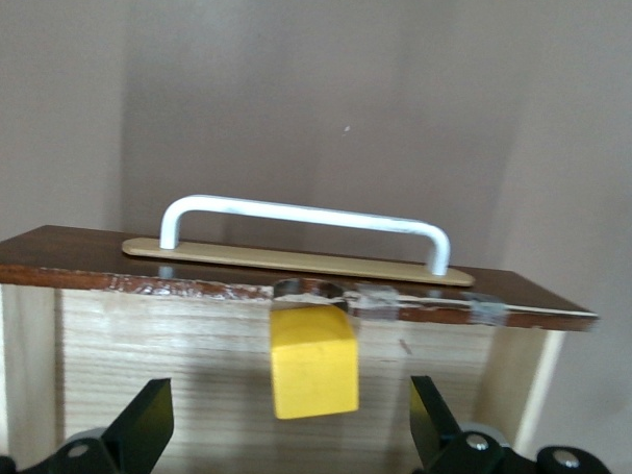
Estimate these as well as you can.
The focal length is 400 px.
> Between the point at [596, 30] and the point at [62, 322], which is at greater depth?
point at [596, 30]
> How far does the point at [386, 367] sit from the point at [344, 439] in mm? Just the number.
66
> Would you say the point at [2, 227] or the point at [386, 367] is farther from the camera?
point at [2, 227]
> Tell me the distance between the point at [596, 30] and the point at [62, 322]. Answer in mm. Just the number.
483
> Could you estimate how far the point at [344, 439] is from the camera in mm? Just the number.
295
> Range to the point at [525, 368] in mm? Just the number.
257
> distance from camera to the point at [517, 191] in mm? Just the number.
391
